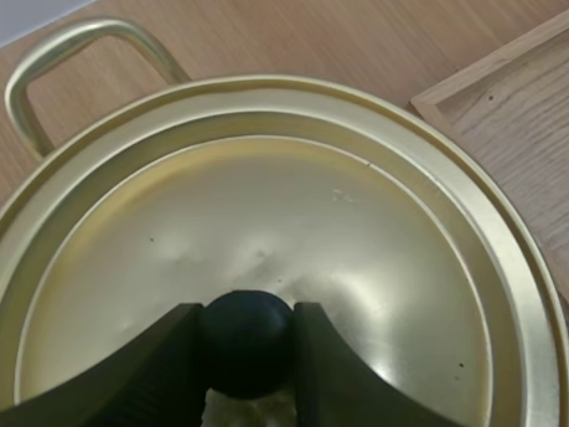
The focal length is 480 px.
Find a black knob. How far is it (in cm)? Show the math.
Position in the image: (246, 338)
Edges: (245, 291), (245, 397)
Size in the image = 397 - 291 = 106 px
True size: about 2.5 cm
Depth = focal length * true size / size in the image = 480 * 2.5 / 106 = 11.3 cm
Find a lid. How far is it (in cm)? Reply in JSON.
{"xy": [367, 242], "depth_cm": 14.3}
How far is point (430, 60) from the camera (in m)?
0.245
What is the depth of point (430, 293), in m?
0.138
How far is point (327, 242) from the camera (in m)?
0.142
